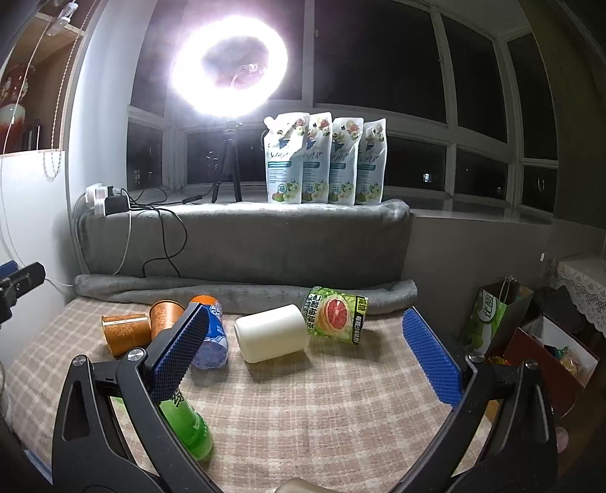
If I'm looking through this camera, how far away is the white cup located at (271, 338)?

29.3 cm

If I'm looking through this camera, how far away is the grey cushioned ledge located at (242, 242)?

43.7 cm

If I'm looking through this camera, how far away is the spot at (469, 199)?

121.9 cm

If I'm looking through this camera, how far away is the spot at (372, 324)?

39.7 cm

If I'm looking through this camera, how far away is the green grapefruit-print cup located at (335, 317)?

32.6 cm

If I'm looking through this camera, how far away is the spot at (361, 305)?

33.0 cm

